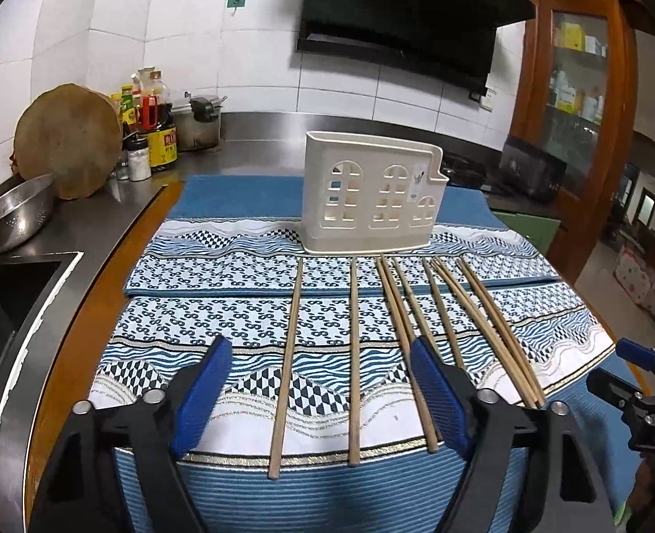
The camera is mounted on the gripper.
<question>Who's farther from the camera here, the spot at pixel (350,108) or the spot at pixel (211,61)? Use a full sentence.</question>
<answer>Between the spot at pixel (350,108) and the spot at pixel (211,61), the object deeper in the scene is the spot at pixel (350,108).</answer>
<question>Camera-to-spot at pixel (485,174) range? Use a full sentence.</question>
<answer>The picture puts the spot at pixel (485,174) at a depth of 97.4 cm.</answer>
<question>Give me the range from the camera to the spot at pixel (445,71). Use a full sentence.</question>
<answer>The range from the camera to the spot at pixel (445,71) is 91.5 cm.</answer>
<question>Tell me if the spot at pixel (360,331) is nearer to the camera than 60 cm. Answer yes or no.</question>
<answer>Yes.</answer>
